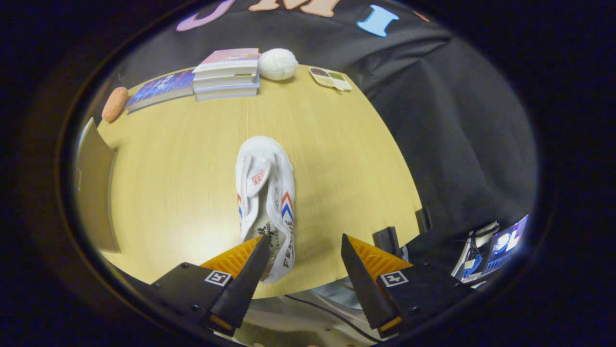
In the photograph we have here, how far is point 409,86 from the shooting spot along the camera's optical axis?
596 mm

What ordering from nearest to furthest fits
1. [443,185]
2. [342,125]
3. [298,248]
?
[298,248] → [342,125] → [443,185]

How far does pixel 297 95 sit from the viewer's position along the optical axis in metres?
0.40

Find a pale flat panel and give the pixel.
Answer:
(96,188)

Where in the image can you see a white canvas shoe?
[265, 193]

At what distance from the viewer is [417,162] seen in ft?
2.33

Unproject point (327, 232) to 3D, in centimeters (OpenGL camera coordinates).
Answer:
(2.6, -10.3, -25.7)

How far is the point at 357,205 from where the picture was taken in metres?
0.30

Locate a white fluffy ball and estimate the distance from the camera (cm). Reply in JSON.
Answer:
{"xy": [278, 63], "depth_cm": 30.9}

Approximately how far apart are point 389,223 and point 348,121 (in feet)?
1.09

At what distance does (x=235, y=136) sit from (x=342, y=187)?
24.6 cm

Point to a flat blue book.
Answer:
(161, 89)

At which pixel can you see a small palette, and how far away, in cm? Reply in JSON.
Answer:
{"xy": [330, 78], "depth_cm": 46.8}

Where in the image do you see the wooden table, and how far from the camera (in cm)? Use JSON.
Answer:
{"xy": [337, 159], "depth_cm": 33.8}

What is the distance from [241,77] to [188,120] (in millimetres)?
171

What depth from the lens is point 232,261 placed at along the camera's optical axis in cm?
8.9

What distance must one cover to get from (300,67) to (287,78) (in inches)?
7.77

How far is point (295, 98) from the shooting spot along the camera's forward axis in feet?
1.28

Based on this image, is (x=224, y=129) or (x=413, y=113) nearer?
(x=224, y=129)

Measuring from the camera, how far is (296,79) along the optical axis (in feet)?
1.43

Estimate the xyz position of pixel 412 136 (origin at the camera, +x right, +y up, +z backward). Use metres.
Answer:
(0.546, 0.268, -0.706)

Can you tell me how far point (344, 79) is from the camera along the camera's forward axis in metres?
0.50

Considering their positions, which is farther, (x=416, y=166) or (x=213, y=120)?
(x=416, y=166)
